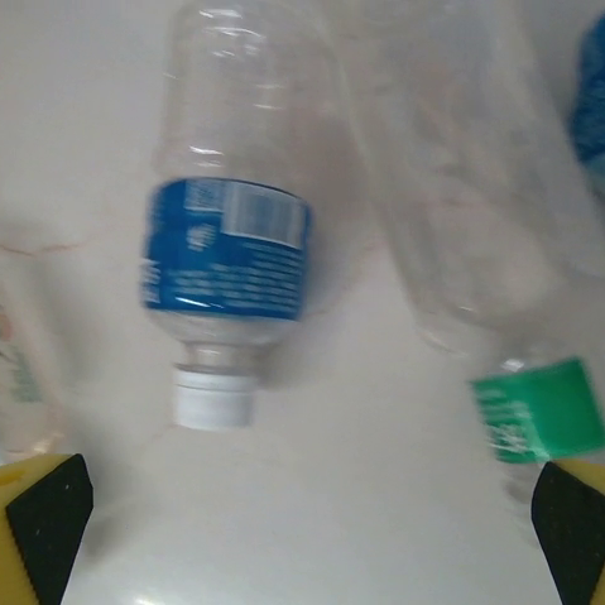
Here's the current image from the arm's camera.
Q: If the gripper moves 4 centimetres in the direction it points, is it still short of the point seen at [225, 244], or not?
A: yep
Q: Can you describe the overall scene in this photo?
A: Several clear plastic items, including bottles with coloured labels, lie on a pale, shiny surface. The tips of a black and yellow gripper show at the lower left and lower right corners. The picture is somewhat blurry, and other objects are cut off at its edges.
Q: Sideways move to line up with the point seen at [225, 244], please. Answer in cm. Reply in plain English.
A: My estimate is 2.9 centimetres left.
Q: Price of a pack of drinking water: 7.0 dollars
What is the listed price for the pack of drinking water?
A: 7.0 dollars
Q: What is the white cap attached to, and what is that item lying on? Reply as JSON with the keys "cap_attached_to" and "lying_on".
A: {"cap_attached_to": "clear bottle with a blue label", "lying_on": "pale, shiny surface"}
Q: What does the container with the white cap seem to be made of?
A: It seems to be made of clear plastic.
